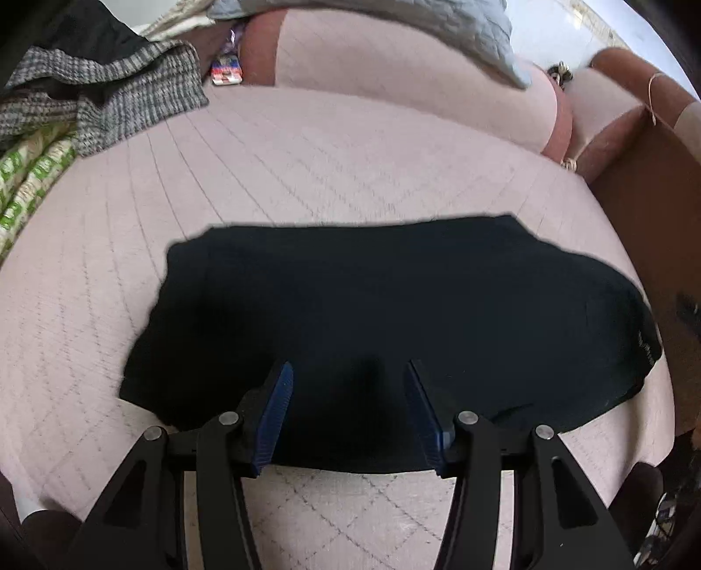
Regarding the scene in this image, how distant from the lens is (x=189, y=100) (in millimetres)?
302

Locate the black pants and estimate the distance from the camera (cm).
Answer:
[394,307], 16.6 cm

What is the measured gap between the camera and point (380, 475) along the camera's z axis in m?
0.128

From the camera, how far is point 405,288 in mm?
174

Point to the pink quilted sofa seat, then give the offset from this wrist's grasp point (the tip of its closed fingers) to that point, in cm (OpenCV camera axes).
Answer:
[306, 153], offset (-4.5, -18.8, 13.3)

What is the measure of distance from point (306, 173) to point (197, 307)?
6.71 inches

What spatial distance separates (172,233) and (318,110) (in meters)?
0.287

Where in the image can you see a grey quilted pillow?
(438,22)

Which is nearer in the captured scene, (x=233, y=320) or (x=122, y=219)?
(x=233, y=320)

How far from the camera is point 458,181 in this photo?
287mm

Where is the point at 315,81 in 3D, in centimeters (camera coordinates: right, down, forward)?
(-6.3, -41.3, 40.0)

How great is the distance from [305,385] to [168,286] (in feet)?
0.340

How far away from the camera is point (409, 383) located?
0.105 metres

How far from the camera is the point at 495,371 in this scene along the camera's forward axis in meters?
0.159

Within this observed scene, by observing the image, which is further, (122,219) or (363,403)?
(122,219)

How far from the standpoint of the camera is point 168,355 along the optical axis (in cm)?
12.5

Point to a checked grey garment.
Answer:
[109,91]

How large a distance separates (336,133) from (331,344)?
274 mm

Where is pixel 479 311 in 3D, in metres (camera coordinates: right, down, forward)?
(0.094, 0.012, 0.177)

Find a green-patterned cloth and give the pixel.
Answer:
[31, 175]

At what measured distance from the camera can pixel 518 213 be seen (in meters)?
0.283

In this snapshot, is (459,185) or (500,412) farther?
(459,185)
